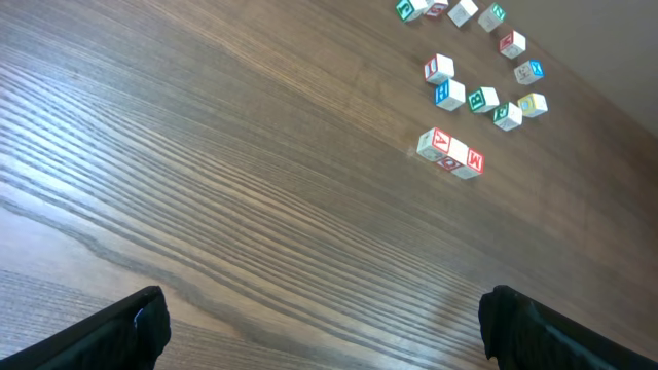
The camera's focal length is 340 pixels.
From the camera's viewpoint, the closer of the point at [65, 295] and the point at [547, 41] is the point at [65, 295].
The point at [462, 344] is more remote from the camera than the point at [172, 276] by eleven centimetres.
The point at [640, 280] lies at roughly fifty-nine centimetres from the camera.
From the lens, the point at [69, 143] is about twenty-nine centimetres away.
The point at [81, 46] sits thirty-one centimetres from the camera.
